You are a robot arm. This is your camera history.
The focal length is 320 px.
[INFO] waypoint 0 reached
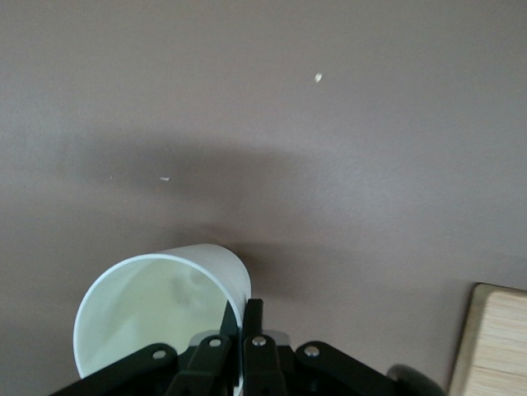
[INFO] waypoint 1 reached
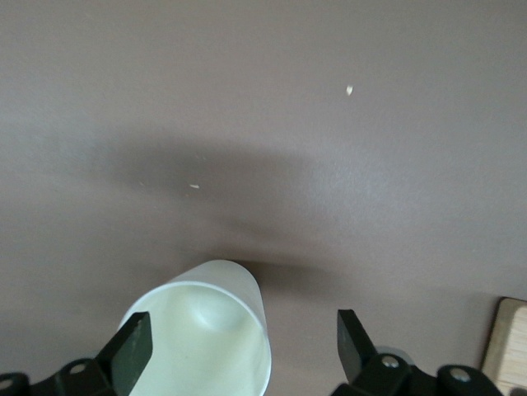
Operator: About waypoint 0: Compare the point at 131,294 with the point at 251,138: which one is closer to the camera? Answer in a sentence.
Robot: It's the point at 131,294.
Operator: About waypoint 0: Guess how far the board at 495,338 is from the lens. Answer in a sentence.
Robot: I'd say 0.210 m.
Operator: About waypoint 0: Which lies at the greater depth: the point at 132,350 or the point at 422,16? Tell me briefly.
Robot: Looks like the point at 422,16.
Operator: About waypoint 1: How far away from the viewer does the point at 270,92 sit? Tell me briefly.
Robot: About 0.224 m from the camera.
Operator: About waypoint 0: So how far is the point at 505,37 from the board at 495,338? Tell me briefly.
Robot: Just about 0.201 m.
